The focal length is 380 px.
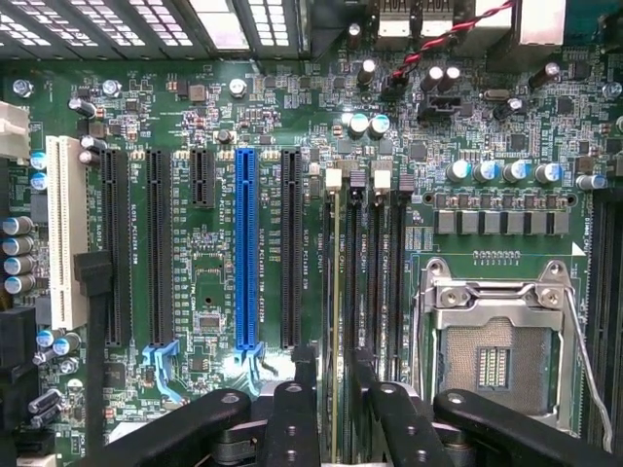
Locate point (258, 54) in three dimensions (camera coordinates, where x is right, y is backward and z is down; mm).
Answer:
(-24, -172, -83)

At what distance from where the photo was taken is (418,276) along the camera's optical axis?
0.180 metres

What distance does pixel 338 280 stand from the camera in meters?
0.179

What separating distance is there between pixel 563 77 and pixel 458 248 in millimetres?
92

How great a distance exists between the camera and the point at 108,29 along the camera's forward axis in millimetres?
150

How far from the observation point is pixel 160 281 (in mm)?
179

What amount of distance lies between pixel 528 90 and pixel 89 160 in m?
0.201

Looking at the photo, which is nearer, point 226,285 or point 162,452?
point 162,452

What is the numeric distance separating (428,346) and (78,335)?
6.67 inches

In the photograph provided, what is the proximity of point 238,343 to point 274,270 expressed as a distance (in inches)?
1.45

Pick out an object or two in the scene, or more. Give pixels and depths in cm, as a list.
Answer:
- motherboard (214,272): 18.2 cm
- empty CPU socket (497,360): 18.0 cm
- ram (336,321): 17.8 cm

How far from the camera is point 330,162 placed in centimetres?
17.8

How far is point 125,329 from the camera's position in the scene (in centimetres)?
18.0

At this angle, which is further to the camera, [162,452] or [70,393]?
[70,393]

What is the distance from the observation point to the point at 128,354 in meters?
0.186

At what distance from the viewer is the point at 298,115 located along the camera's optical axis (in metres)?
0.178

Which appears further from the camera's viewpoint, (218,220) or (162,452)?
(218,220)

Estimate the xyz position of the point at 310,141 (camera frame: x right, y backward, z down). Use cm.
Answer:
(0.0, -17.8, -4.5)
